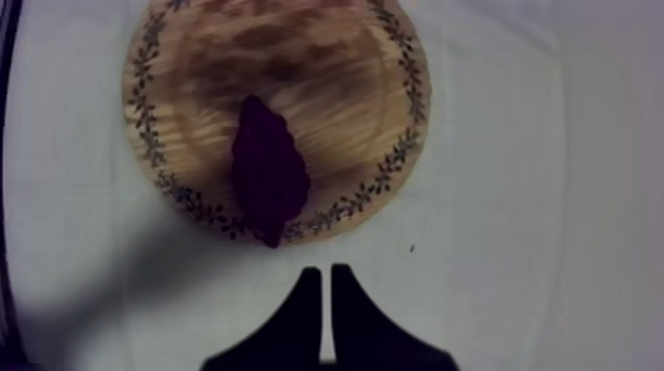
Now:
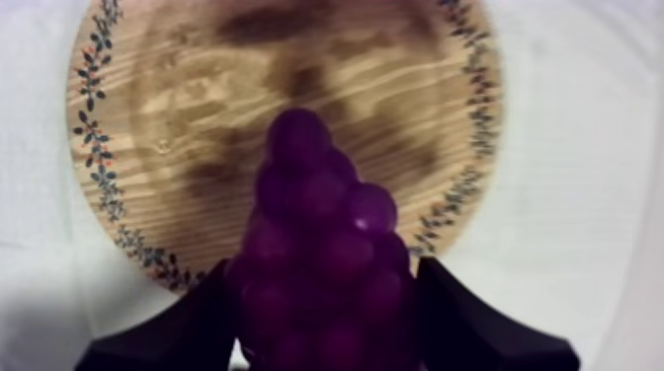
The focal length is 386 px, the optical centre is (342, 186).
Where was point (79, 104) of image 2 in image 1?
[134, 83]
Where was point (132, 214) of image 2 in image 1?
[169, 162]
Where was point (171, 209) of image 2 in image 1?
[199, 158]
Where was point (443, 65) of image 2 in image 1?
[385, 59]
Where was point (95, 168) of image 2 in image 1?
[143, 128]
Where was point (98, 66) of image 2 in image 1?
[149, 57]
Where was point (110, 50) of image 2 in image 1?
[158, 47]
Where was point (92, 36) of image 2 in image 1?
[144, 37]
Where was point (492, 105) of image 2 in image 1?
[422, 85]
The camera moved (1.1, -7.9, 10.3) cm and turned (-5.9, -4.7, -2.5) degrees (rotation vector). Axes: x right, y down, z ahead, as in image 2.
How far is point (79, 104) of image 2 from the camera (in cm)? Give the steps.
In image 1: (134, 83)
Lens distortion: too large to triangulate
Depth by eye: about 20.1 cm
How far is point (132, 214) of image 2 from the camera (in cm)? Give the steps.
In image 1: (169, 162)
Lens distortion: too large to triangulate
Depth by eye: about 22.2 cm
